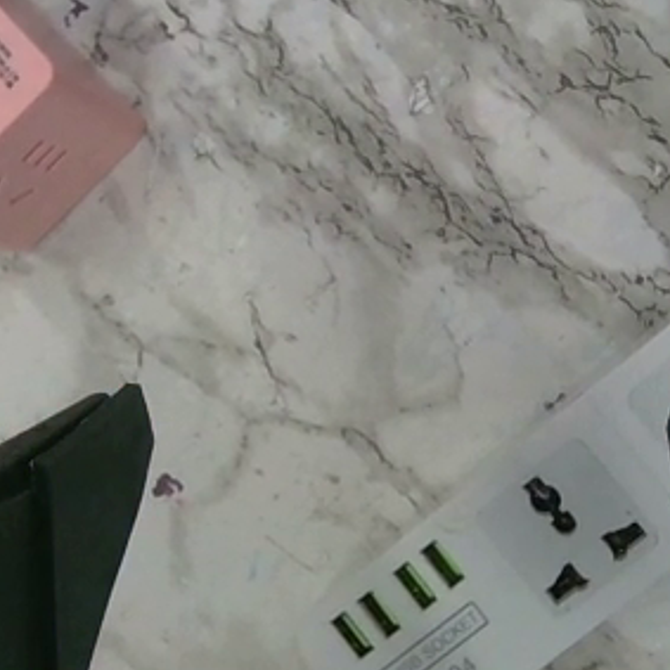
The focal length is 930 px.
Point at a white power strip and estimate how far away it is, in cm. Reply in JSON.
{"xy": [422, 638], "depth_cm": 24.3}
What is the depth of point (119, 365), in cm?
28.8
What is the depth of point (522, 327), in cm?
27.2
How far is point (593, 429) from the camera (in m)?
0.238
